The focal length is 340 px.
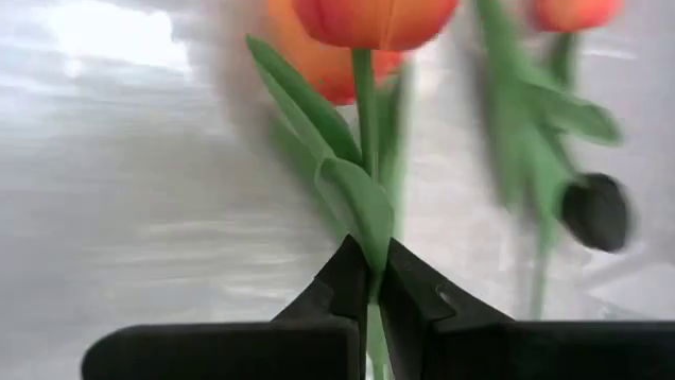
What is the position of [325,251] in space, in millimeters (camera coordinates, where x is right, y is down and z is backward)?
(-4, 23, -127)

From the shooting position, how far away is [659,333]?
0.112ft

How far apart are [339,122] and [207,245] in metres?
0.06

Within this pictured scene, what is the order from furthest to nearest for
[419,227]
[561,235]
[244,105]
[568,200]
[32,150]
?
[561,235] → [568,200] → [419,227] → [244,105] → [32,150]

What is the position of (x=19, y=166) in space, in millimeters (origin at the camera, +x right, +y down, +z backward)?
(-75, -6, -81)

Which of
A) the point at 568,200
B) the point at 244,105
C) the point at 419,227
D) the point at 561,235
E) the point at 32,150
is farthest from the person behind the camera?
the point at 561,235

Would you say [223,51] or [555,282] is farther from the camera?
[555,282]

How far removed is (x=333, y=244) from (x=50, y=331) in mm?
85

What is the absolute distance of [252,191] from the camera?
10.9cm

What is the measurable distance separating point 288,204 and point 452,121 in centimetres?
8.1

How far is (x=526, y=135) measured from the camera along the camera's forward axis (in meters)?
0.16

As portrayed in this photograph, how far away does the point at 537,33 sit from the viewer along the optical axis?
15.9 centimetres

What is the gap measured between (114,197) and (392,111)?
9.4 centimetres

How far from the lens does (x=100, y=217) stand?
3.57 inches

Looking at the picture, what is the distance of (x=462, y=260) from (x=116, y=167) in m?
0.15

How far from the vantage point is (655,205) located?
0.28 m

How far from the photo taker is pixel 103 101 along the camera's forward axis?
0.09 meters

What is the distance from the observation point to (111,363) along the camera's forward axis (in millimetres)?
36

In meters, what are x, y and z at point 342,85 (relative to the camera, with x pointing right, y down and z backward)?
(0.002, -0.033, -0.110)

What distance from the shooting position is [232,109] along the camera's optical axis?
103mm

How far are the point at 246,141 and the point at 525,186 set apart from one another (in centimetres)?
14.4

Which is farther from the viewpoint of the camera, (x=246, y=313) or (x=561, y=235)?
(x=561, y=235)

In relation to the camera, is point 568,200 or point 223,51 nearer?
point 223,51
